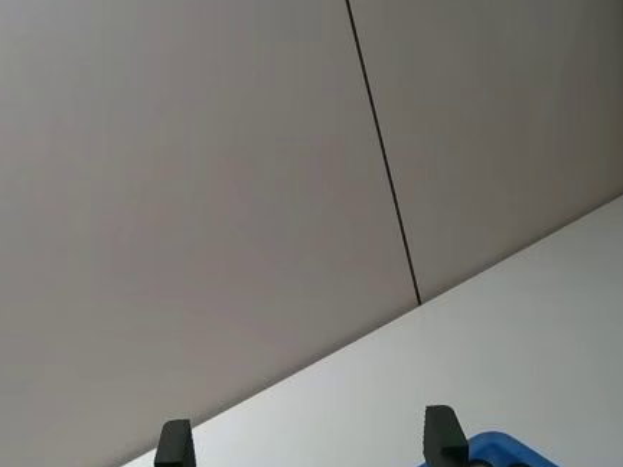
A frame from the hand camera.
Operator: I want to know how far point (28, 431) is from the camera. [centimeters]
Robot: Approximately 45.0cm.
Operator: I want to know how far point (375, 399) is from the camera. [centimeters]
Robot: Approximately 50.0cm.
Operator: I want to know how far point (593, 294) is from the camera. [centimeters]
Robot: Approximately 58.6cm.
